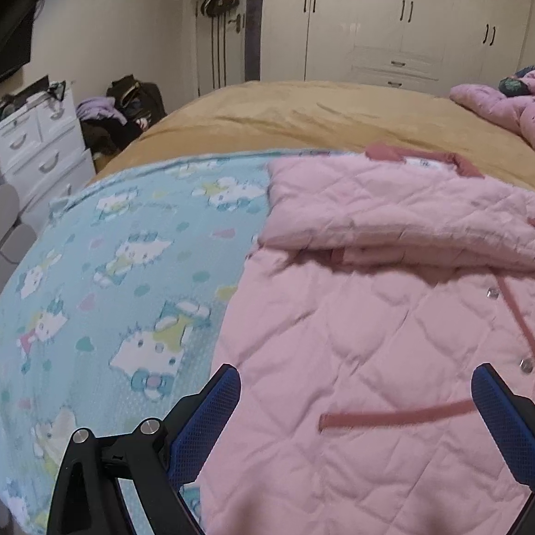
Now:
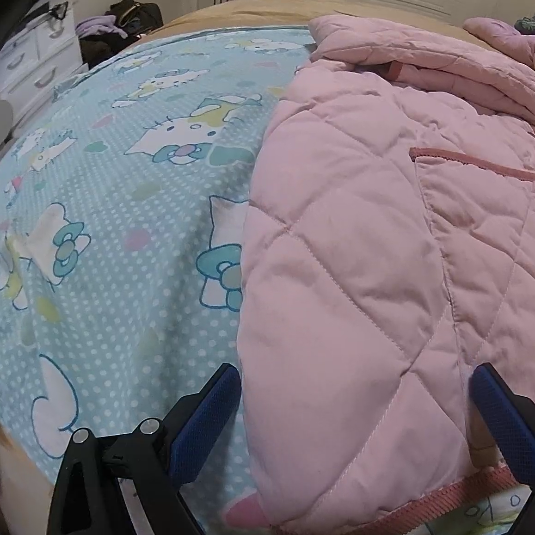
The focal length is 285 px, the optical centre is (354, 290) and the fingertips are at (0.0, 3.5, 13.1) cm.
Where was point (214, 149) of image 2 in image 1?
[176, 385]
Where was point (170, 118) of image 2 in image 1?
[139, 327]
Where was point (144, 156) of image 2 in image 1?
[124, 377]
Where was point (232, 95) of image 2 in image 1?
[187, 301]
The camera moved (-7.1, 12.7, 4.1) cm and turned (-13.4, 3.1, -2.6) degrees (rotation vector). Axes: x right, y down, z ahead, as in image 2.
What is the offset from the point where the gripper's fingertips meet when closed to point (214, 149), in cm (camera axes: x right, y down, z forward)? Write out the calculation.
In image 1: (176, 385)
Lens distortion: too large to triangulate
Estimated depth ≈ 14.6 cm
Right of the camera ≈ -8.7 cm
Down from the camera ≈ -8.8 cm
From the fingertips = (right, down, depth) - fingertips = (-8.7, -8.8, 14.6) - (0.0, 3.5, 13.1) = (-8.7, -12.3, 1.5) cm
Would the fingertips close on that exact spot? no
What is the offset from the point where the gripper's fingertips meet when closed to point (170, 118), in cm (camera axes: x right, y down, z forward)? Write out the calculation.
In image 1: (139, 327)
Lens distortion: too large to triangulate
Estimated depth ≈ 17.8 cm
Right of the camera ≈ -16.2 cm
Down from the camera ≈ -15.1 cm
From the fingertips = (right, down, depth) - fingertips = (-16.2, -15.1, 17.8) - (0.0, 3.5, 13.1) = (-16.2, -18.6, 4.7) cm
Would the fingertips close on that exact spot? no
